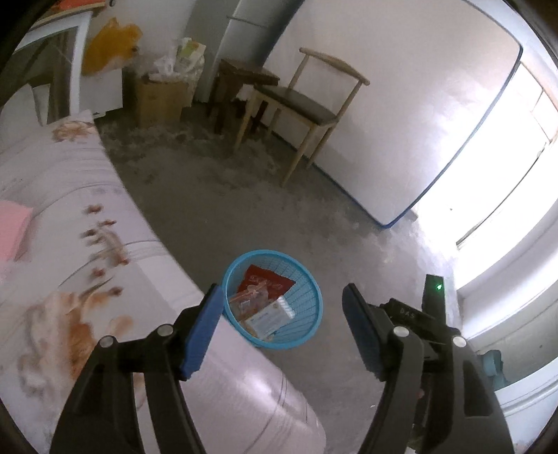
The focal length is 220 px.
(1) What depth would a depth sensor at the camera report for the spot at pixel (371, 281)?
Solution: Approximately 96.1 centimetres
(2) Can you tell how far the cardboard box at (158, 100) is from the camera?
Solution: Approximately 93.4 centimetres
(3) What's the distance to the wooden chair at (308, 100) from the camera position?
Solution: Approximately 103.5 centimetres
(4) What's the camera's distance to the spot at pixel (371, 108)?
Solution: Approximately 105.2 centimetres
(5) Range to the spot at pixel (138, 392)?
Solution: Approximately 9.3 centimetres
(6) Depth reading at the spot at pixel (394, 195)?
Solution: Approximately 119.0 centimetres
